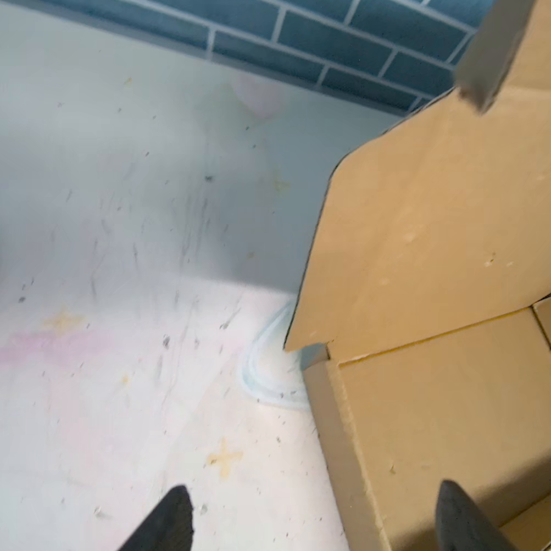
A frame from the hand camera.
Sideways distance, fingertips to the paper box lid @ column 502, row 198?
4.1 inches to the right.
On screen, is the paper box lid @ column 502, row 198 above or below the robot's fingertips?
Above.
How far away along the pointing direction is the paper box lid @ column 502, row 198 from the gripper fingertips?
Approximately 5.2 inches.
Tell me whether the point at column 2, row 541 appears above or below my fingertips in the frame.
Below.
